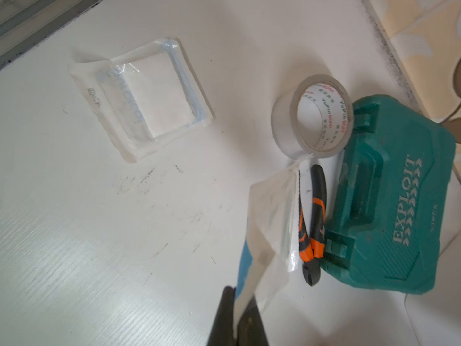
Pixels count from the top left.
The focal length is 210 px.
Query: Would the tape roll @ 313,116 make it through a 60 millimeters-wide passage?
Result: no
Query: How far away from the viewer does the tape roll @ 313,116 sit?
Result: About 31 centimeters from the camera.
